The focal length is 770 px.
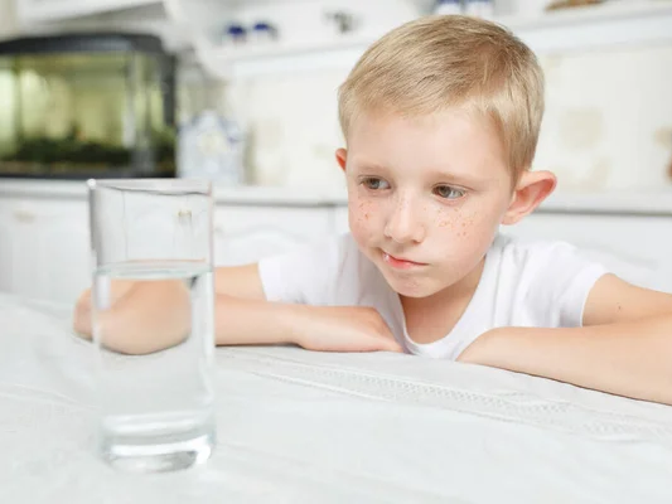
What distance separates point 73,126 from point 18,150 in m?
0.26

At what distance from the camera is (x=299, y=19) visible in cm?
277

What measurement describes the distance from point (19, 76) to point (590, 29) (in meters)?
2.13

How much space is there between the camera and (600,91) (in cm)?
222

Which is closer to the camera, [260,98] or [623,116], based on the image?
[623,116]

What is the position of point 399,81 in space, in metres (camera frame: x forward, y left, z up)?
(0.78, -0.06, 0.17)

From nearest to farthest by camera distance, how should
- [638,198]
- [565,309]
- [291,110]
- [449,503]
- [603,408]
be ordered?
[449,503], [603,408], [565,309], [638,198], [291,110]

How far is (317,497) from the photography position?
0.36m

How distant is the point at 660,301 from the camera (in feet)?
2.53

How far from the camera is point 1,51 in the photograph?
295 centimetres

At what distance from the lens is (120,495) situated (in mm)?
358

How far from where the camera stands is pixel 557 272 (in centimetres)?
93

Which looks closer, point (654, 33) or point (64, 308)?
point (64, 308)

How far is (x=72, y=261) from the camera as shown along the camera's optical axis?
2799 mm

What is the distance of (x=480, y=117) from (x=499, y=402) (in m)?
0.35

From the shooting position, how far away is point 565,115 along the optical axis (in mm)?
2280

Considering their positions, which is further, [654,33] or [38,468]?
[654,33]

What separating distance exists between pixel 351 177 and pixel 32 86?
2.57 metres

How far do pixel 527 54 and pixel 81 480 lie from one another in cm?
70

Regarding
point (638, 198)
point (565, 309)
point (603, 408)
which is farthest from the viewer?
point (638, 198)

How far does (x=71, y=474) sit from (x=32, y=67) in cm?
291

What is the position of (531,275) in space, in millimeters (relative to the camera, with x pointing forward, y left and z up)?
(961, -243, -29)

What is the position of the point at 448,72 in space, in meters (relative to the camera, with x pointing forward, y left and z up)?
(0.78, -0.11, 0.18)
